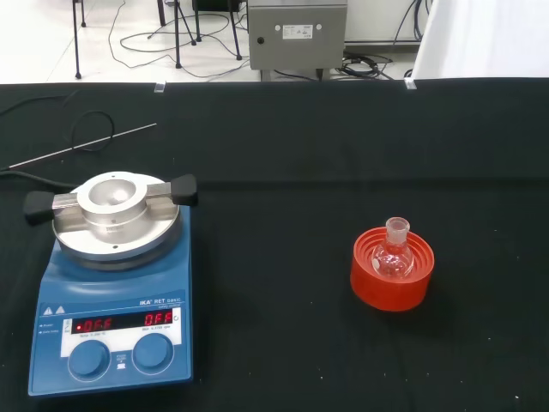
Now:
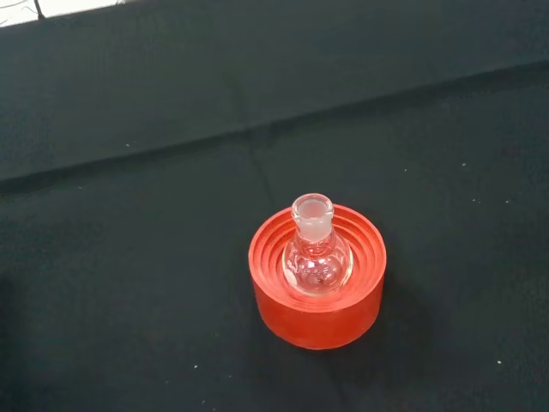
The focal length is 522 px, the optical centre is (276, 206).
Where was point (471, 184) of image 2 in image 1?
[497, 242]
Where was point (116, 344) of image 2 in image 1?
[266, 283]
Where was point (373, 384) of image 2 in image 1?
[413, 333]
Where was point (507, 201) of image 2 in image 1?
[518, 256]
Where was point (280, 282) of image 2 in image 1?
[369, 266]
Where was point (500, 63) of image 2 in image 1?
[536, 172]
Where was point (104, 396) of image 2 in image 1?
[259, 306]
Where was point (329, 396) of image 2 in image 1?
[386, 333]
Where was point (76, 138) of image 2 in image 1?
[246, 166]
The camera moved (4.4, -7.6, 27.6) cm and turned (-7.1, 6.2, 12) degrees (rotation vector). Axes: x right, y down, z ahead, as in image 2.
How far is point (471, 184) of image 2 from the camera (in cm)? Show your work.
Same point in image 1: (497, 242)
Lens distortion: small
Without the rotation = (497, 242) rotated by (7.1, -6.2, -12) degrees = (430, 138)
Shift in y = 138 - 184 = -46 px
Pixels from centre = 138 - 206 = -68 px
Depth = (focal length * move down - pixels from centre * move ahead) / shift = (522 * (-7.6) - (-68) * 27.6) / (-46) = (-3967.2 - (-1876.8)) / (-46) = -2090.4 / (-46) = 45.4 cm
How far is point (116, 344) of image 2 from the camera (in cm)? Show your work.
Same point in image 1: (266, 283)
Lens distortion: small
Without the rotation = (266, 283) rotated by (7.1, -6.2, -12) degrees = (219, 225)
Shift in y = 225 - 344 = -119 px
Pixels from centre = 225 - 206 = 19 px
Depth = (focal length * move down - pixels from centre * move ahead) / shift = (522 * (-7.6) - 19 * 27.6) / (-119) = (-3967.2 - 524.4) / (-119) = -4491.6 / (-119) = 37.7 cm
